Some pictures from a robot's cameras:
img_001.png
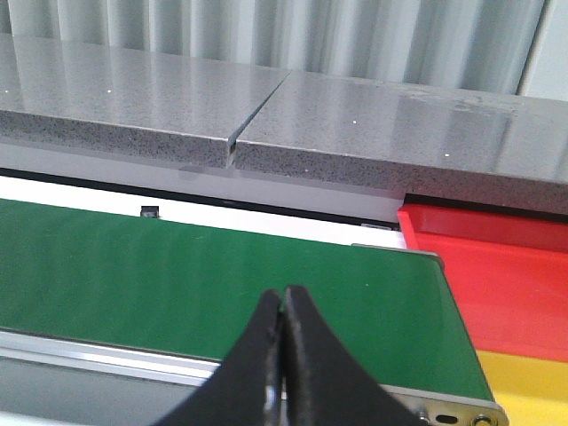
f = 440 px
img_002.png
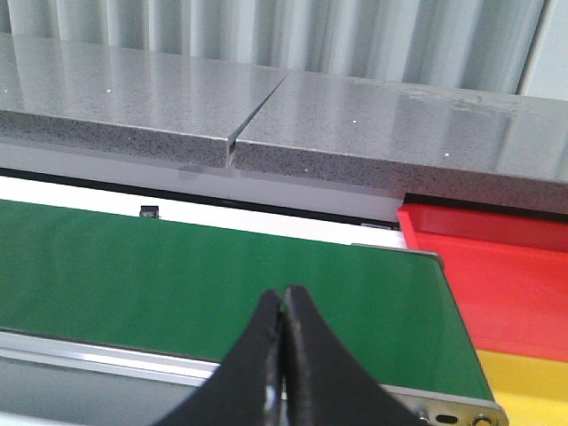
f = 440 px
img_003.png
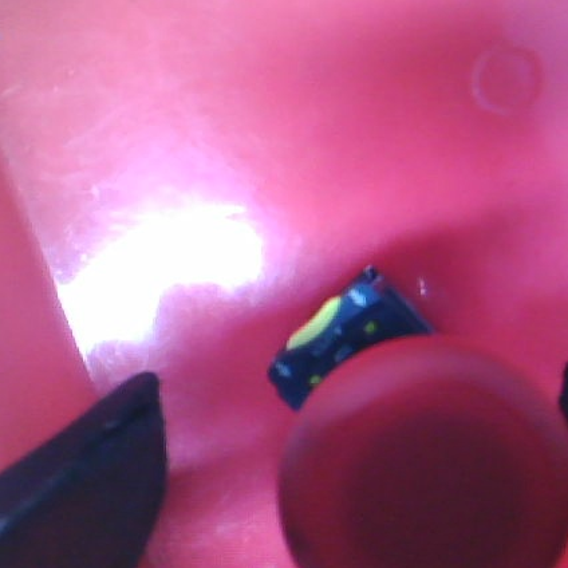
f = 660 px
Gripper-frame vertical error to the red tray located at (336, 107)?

1.8 in up.

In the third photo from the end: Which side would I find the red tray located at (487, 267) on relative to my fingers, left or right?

Right.

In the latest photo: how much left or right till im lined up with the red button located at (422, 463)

0.2 in right.

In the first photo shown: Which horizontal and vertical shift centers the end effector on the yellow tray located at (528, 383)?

7.1 in right, 6.7 in down.

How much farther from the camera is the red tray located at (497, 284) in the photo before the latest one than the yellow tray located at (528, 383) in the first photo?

5.2 in.

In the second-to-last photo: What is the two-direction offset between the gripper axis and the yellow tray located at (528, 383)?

7.1 in right, 6.7 in down.

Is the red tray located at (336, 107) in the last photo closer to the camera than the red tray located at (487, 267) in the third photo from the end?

Yep.

